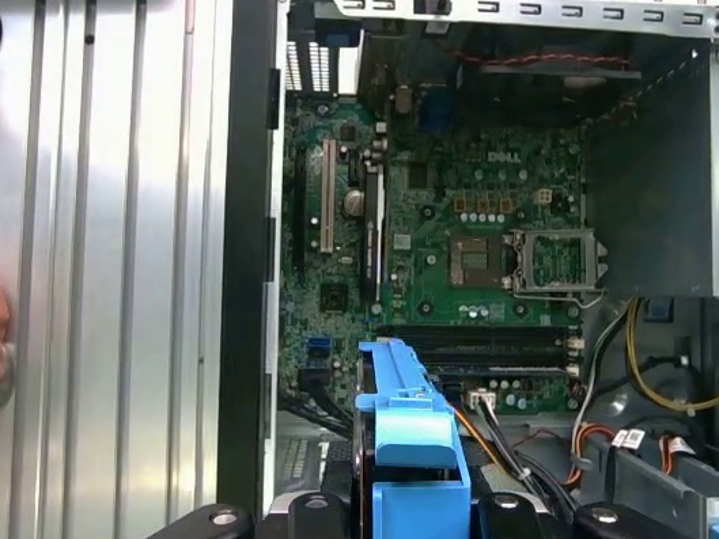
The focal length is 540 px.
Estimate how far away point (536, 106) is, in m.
0.340
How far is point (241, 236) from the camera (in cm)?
25.9
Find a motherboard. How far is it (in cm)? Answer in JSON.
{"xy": [434, 236], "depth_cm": 42.3}
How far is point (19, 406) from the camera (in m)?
0.417
